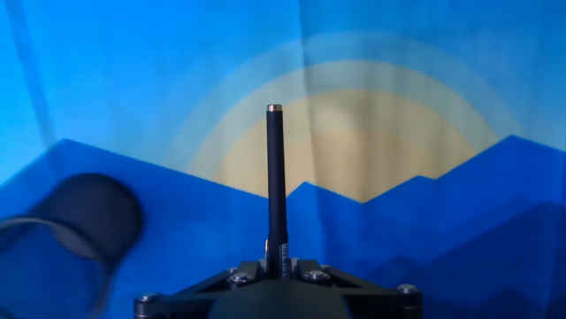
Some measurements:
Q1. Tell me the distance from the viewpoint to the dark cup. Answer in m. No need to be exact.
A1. approximately 0.35 meters

